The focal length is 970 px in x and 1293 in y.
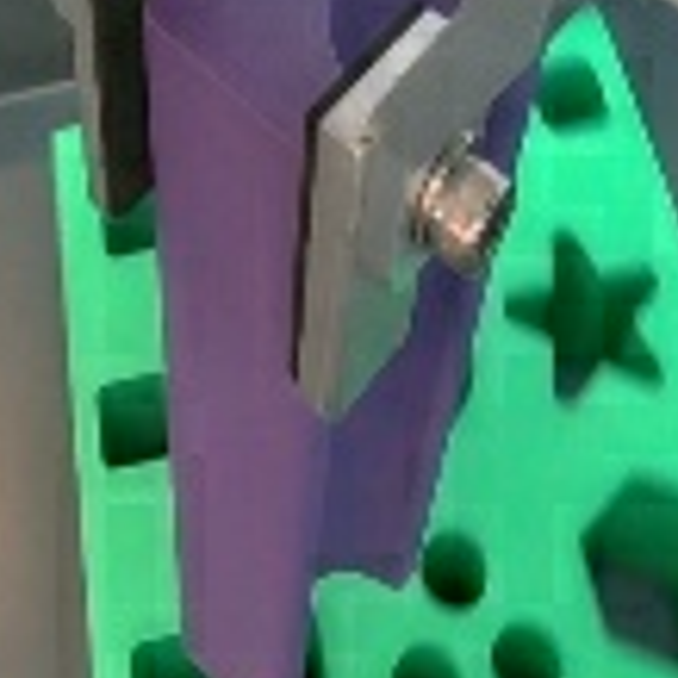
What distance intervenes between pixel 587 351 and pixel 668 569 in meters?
0.070

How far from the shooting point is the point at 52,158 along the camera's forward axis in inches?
17.75

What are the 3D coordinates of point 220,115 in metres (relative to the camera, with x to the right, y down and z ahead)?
(-0.016, -0.022, 0.131)

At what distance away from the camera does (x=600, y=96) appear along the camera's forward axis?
1.357 ft

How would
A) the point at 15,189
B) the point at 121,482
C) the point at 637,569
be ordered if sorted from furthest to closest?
the point at 15,189 → the point at 637,569 → the point at 121,482

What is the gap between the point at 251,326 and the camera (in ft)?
0.497

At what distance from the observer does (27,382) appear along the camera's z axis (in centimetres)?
40.0

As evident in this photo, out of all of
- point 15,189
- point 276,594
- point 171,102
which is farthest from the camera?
point 15,189

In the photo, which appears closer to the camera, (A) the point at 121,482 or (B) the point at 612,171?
(A) the point at 121,482

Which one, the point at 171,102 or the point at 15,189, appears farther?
the point at 15,189

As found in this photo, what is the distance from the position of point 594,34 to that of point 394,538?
0.248 metres

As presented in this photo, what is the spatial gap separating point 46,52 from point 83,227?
0.397ft

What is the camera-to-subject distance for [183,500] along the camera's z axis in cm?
20.1

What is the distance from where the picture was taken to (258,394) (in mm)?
160

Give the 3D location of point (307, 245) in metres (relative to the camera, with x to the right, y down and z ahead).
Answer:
(-0.004, -0.009, 0.126)

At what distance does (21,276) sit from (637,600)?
271 millimetres

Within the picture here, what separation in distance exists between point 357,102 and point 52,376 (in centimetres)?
31.5

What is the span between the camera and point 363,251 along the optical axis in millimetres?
120

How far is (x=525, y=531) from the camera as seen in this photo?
12.92 inches

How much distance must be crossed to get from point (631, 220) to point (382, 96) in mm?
291

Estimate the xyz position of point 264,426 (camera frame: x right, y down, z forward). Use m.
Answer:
(-0.013, 0.011, 0.163)

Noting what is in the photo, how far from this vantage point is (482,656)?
1.015ft
